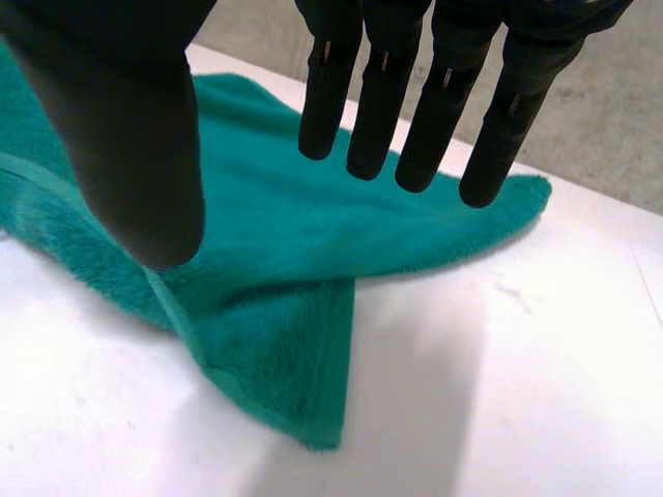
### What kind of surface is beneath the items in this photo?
A smooth white tabletop

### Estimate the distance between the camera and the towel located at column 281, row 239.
Roughly 262 mm.

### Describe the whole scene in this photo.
A teal-green towel lies loosely folded on a white table, with one corner hanging toward the camera. The black fingers and thumb of a robotic hand reach in from the top of the view. A plain grey surface is visible beyond the table's edge.

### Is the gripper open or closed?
The gripper is open, with its thumb held apart from the other fingers.

